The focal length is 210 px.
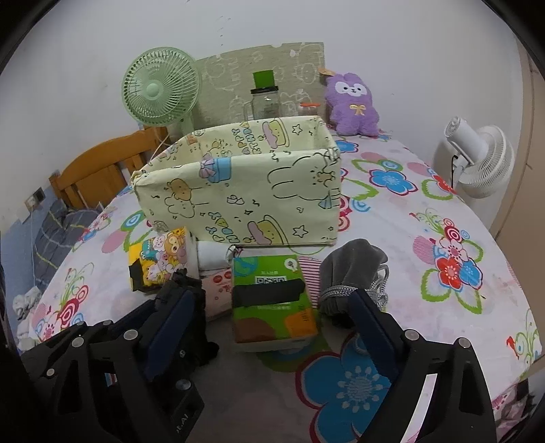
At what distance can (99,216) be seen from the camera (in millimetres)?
342

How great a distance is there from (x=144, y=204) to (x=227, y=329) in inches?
5.69

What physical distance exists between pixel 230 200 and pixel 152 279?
0.342ft

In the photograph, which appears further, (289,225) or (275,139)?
(275,139)

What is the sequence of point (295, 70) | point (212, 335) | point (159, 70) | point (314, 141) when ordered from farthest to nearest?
point (295, 70) → point (159, 70) → point (314, 141) → point (212, 335)

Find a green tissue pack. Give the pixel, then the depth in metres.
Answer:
(273, 300), 0.140 metres

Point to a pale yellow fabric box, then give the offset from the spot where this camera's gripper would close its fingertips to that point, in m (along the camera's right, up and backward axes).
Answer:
(238, 191), offset (-0.027, 0.071, -0.040)

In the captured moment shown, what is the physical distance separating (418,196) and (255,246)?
0.24 metres

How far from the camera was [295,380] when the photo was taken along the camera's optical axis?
11.6 cm

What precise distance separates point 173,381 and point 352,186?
0.30m

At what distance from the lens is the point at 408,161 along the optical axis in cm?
33.9

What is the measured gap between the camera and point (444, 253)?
0.17 m

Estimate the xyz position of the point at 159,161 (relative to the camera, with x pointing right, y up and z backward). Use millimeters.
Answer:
(-131, 86, -214)

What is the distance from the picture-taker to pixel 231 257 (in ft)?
0.64

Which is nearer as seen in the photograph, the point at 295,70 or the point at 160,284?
the point at 160,284

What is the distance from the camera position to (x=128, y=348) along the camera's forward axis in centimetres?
5.6

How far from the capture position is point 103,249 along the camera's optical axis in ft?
0.86

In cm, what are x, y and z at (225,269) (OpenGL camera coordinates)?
(-4.2, -3.3, -19.1)

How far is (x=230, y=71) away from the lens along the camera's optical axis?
1.644ft
